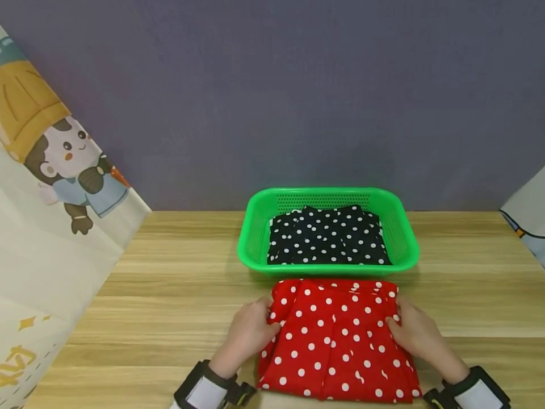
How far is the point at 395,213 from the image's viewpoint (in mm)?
607

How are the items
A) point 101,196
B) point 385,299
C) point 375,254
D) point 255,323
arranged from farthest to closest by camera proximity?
point 101,196 → point 375,254 → point 385,299 → point 255,323

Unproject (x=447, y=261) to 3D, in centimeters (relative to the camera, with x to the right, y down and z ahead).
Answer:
(41.5, 15.0, 58.8)

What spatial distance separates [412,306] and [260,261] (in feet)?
1.094

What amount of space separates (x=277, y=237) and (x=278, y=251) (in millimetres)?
51

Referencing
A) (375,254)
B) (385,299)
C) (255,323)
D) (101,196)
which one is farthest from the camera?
(101,196)

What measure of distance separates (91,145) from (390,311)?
70.7 centimetres

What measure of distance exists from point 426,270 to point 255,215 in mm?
424

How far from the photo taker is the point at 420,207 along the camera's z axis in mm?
674

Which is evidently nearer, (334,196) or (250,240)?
(250,240)

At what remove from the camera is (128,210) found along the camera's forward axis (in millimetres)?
723

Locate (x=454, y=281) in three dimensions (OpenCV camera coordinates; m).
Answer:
(0.399, 0.188, 0.543)

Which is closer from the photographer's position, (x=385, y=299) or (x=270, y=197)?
(x=385, y=299)

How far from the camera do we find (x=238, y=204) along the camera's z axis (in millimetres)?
778

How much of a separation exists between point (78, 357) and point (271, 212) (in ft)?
1.598

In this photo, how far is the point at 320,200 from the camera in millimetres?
689

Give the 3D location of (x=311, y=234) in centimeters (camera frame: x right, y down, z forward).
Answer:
(9.5, 8.1, 62.8)

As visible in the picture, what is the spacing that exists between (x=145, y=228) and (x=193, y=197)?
15.7cm

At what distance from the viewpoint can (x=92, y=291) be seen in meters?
0.620

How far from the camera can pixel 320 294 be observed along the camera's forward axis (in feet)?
1.619

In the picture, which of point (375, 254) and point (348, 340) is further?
point (375, 254)

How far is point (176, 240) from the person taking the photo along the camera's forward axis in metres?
0.710

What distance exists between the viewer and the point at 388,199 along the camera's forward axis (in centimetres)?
62.7
